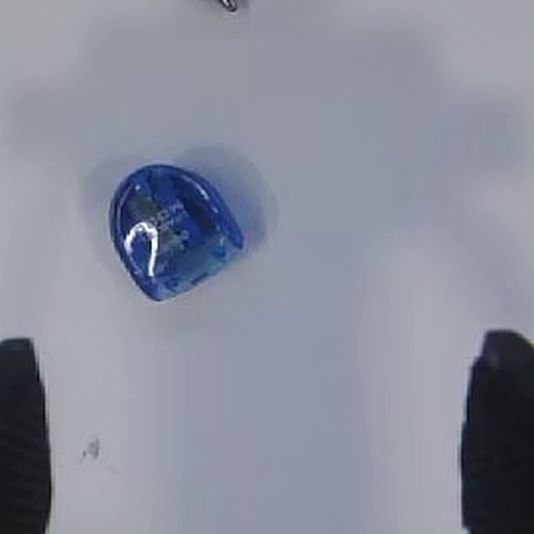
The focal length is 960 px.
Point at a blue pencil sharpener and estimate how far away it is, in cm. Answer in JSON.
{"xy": [172, 227], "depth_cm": 30.4}
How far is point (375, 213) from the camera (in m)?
0.309
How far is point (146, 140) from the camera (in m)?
0.325
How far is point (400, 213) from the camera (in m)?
0.307
